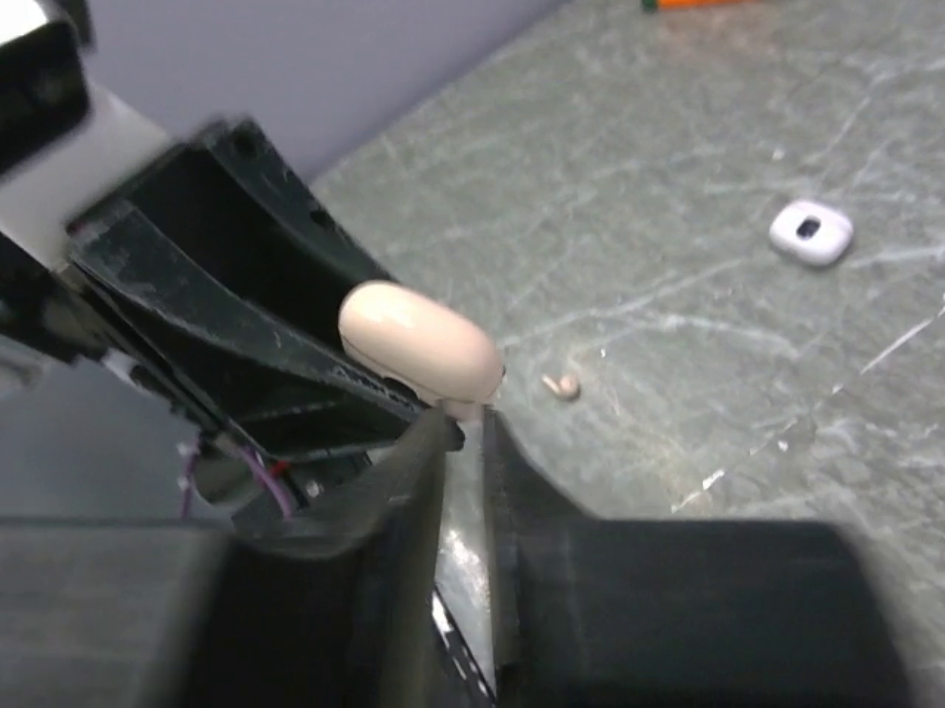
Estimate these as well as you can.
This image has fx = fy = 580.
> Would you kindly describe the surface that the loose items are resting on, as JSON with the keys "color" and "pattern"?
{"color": "grayish green", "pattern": "marbled with white veins"}
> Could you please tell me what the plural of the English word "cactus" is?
Cacti or cactuses
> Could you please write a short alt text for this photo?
A black robotic gripper holds a rounded peach-colored object above a green marbled surface.
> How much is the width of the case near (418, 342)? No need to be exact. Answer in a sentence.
I'd say 3 cm.
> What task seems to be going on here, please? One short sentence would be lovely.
Robotic grippers seem to be picking up or handling a small, smooth, rounded item.
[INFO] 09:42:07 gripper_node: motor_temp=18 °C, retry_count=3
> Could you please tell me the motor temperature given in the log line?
18 °C
